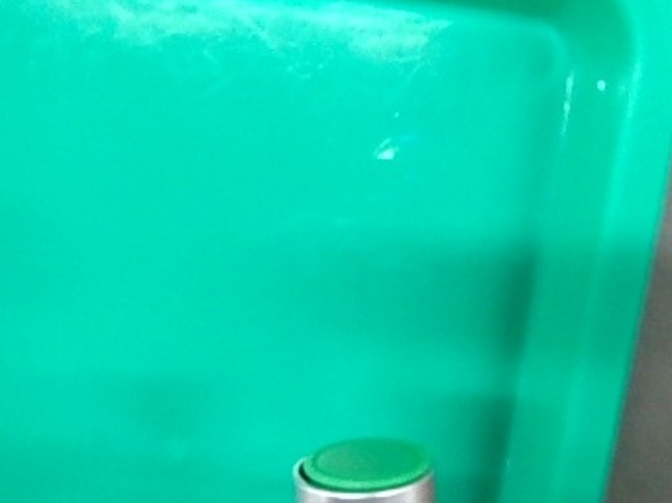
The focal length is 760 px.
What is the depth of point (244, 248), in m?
0.226
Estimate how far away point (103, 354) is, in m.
0.236
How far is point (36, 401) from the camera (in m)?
0.241
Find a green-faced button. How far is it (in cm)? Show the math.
Location: (352, 466)
Endpoints: (303, 470), (428, 459)
Size in the image = sqrt((428 - 303)**2 + (470 - 459)**2) = 125 px
Real size ~ 2.4 cm
Distance from the camera = focal length * real size / size in the image = 760 * 2.4 / 125 = 14.6 cm
